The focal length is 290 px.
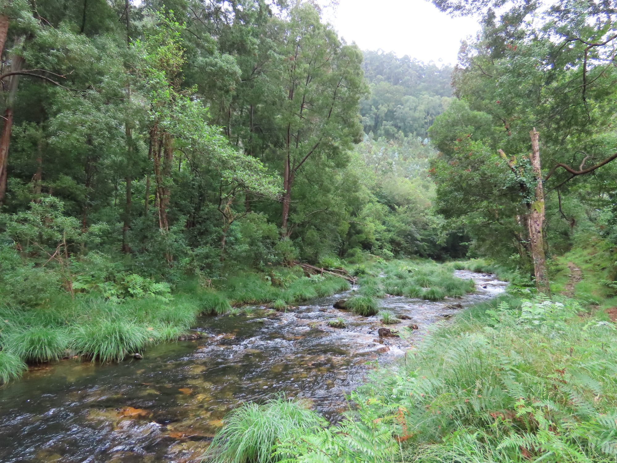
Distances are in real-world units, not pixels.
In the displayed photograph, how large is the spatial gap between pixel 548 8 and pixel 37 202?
51.0ft

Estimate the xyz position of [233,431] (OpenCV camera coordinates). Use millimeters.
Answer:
(-843, 2266, 3289)

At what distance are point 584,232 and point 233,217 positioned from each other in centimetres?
1975

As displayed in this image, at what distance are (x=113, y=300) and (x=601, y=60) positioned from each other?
45.2ft

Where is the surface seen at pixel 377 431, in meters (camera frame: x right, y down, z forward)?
(0.52, 1.51, 2.20)

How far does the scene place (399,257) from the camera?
111ft

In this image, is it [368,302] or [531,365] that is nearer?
[531,365]

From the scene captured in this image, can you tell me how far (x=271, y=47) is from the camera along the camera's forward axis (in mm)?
15812

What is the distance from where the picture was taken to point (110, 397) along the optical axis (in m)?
4.28

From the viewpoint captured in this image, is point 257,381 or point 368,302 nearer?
point 257,381

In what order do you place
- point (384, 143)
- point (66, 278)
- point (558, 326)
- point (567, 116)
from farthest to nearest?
1. point (384, 143)
2. point (567, 116)
3. point (66, 278)
4. point (558, 326)

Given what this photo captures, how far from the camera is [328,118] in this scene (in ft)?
54.2

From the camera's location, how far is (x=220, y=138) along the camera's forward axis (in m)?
9.85

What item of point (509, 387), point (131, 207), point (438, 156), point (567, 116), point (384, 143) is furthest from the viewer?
point (384, 143)

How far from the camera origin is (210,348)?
6453mm

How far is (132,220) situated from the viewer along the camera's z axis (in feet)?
38.4

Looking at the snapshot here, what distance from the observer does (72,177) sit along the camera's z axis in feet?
37.6

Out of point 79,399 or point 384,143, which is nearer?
point 79,399

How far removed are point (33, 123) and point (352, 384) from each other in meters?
12.6

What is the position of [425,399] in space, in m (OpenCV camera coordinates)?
(1.09, 1.56, 2.71)

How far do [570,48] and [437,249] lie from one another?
3382 centimetres

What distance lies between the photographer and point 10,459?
3.01 m

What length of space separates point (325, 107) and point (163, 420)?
16.3 m
